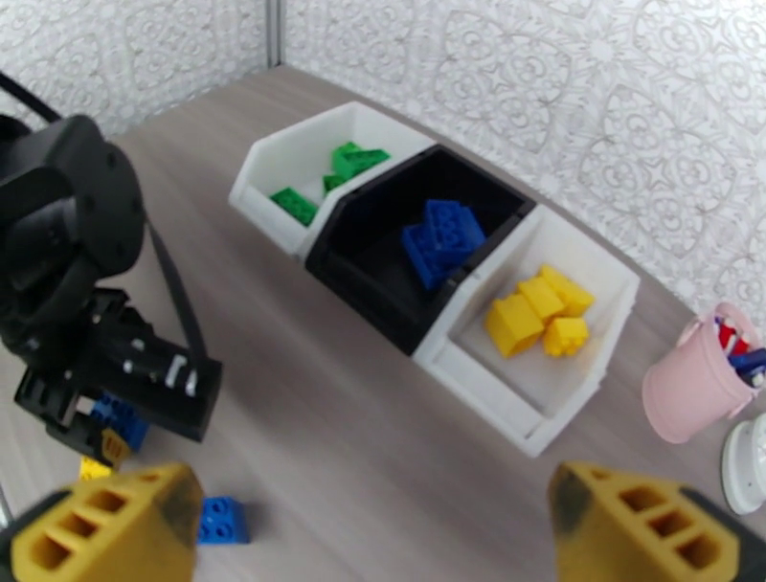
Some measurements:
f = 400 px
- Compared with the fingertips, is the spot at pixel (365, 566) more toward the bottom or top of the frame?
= bottom
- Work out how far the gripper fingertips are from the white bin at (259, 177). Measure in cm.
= 36.3
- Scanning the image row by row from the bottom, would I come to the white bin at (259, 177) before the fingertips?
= no
